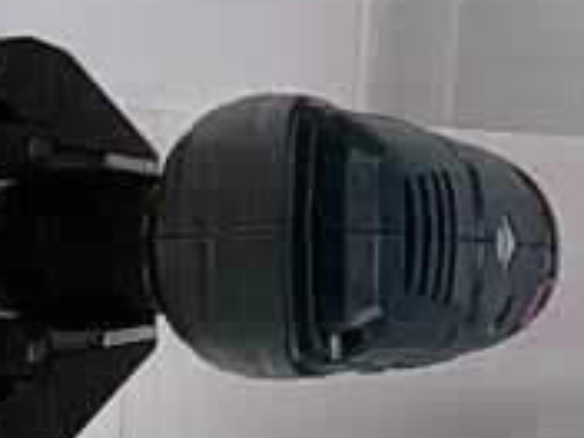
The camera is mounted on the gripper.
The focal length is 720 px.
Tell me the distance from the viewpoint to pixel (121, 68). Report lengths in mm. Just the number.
368
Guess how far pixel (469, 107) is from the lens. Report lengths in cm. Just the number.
88.6
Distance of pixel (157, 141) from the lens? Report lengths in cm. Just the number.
36.0
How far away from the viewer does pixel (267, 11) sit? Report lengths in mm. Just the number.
561
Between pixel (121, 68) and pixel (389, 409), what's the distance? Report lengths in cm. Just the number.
20.7
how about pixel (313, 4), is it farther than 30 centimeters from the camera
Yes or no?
Yes
